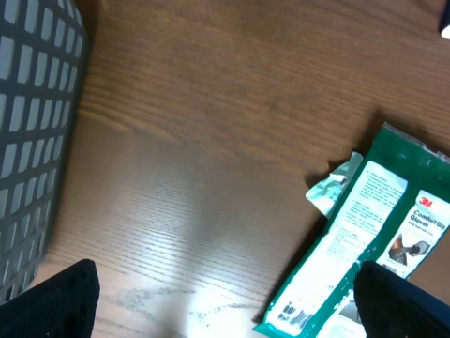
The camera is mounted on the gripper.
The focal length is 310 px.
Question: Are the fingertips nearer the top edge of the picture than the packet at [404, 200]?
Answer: No.

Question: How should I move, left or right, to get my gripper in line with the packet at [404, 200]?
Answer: Right.

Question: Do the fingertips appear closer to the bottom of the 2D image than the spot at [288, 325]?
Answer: No.

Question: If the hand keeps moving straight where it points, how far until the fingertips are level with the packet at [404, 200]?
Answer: Roughly 22.0 centimeters.

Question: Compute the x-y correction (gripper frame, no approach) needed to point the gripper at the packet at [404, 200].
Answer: 20.4 centimeters to the right, 10.8 centimeters down.

